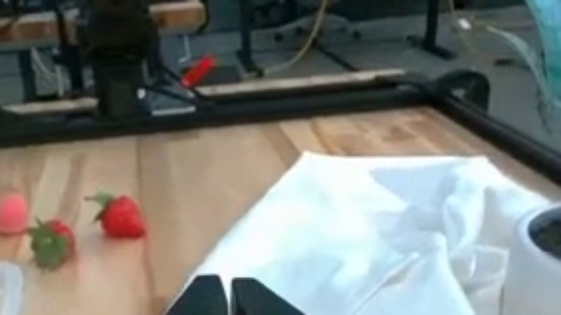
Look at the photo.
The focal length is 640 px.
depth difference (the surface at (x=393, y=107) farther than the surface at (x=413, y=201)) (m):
0.27
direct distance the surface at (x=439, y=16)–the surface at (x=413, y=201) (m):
4.45
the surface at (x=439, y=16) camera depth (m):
4.77
